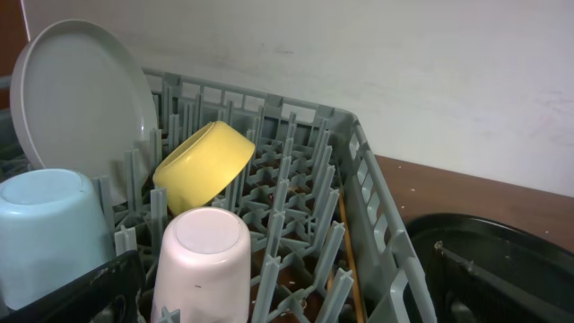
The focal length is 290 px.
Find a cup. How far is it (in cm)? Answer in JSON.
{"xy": [204, 266], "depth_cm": 18.0}
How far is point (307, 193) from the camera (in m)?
0.433
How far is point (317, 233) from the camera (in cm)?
32.5
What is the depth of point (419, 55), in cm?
54.3
